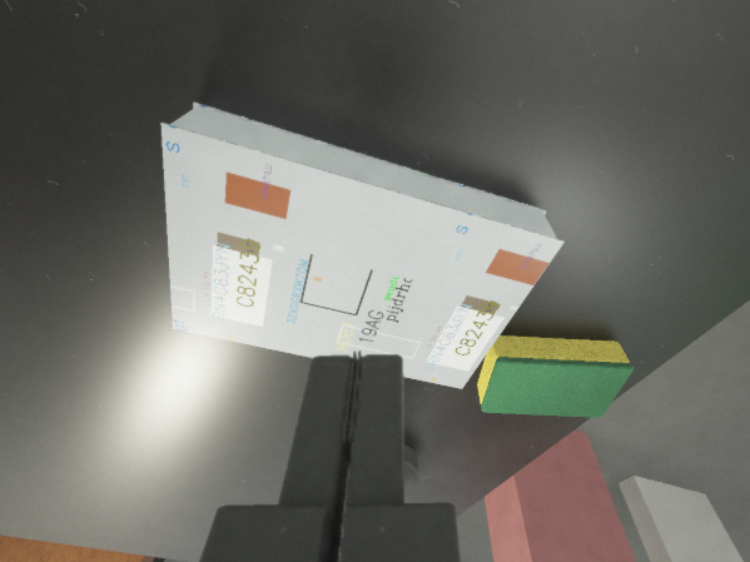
How far forward along the tool axis does the sponge at (552, 376) sit relative to the gripper's fingertips in cm? Leave out the unit. 11
If we only count the gripper's forward direction, how far is the book at (339, 249) from the fingertips in cm? Leave out the unit. 10
remaining TCP advance to the point at (726, 108) in cm? Leave out the unit. 14
I need the approach-axis distance from the fingertips to the point at (23, 173). (in cm) Leave out the unit. 14
Sideways move to line up with the sponge at (552, 376), please. (in cm) Leave out the unit. Positive means right. 13
